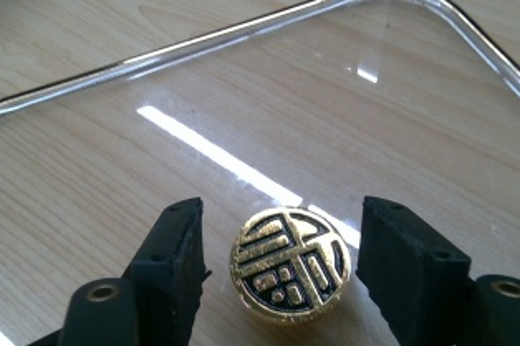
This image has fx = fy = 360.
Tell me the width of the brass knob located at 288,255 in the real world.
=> around 3.2 cm
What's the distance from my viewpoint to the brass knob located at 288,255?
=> around 10.2 cm
